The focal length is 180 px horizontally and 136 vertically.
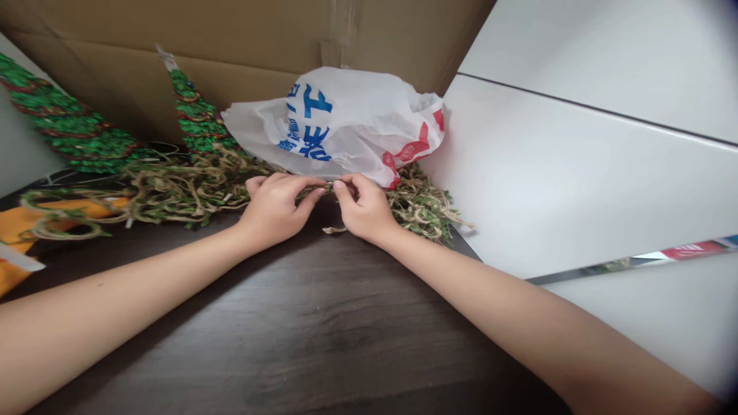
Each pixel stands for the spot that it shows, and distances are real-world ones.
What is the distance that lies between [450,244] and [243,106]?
37.4 cm

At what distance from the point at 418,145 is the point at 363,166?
0.090 m

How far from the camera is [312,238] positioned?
0.261 meters

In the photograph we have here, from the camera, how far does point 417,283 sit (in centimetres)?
23.4

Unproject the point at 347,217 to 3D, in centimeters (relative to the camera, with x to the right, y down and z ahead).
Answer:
(-1.9, 1.4, 23.2)

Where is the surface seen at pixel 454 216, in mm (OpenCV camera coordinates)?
(133, 14, 263)

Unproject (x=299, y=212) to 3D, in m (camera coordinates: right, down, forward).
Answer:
(-0.078, 0.007, 0.226)

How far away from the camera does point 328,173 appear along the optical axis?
1.012 feet

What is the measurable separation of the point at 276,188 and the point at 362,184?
0.102 metres

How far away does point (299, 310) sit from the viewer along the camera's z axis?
192 millimetres

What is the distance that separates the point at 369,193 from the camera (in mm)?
232

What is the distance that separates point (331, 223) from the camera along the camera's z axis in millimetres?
274

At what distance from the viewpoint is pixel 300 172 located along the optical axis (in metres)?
0.293

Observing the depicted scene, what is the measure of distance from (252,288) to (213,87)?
546mm

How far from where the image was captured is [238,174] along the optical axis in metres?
0.298

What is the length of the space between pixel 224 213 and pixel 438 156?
37.6 cm

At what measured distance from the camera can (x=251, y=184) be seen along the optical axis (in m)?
0.236
